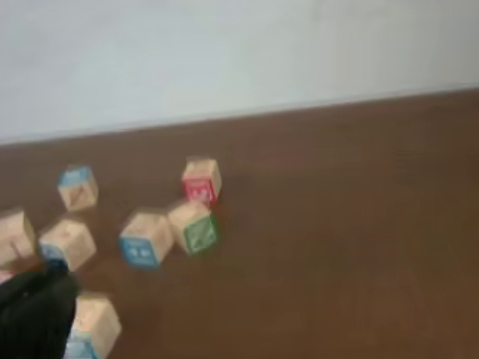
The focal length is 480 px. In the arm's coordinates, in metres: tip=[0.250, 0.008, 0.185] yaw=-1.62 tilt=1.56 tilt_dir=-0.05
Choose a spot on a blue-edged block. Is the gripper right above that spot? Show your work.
Blue-edged block: pixel (92, 327)
Going straight down, the gripper lands: below the image
Error right in the image ≈ -0.168 m
Error up in the image ≈ 0.157 m
Image right, in the arm's axes = (cos(yaw), sin(yaw)) = (cos(-1.62), sin(-1.62)) = (-0.049, -0.999)
Image up, in the arm's axes = (-sin(yaw), cos(yaw)) = (0.999, -0.049)
Move = error right × image right + error up × image up = -0.168 × (-0.049, -0.999) + 0.157 × (0.999, -0.049) = (0.165, 0.160) m
Target = tip + move = (0.250, 0.008) + (0.165, 0.160) = (0.415, 0.168) m
Distance to move = √(0.165² + 0.160²) = 0.230 m
Lined up (within 0.02 m)? 0.230 ≥ 0.02, so no
